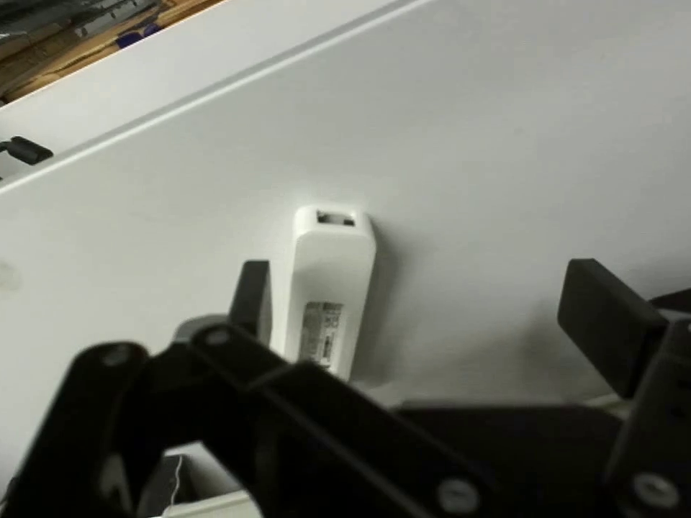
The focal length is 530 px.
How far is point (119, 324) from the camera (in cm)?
20.2
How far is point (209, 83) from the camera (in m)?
0.468
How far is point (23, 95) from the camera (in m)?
0.476
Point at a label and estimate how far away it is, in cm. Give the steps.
Location: (321, 333)
Edge pixels: (302, 333), (340, 335)
Span in pixels = sqrt((340 - 302)^2 + (335 - 333)^2) = 38 px
Real span ≈ 1.4 cm
Depth = focal length * real span / span in pixels = 530 * 1.4 / 38 = 19.5 cm
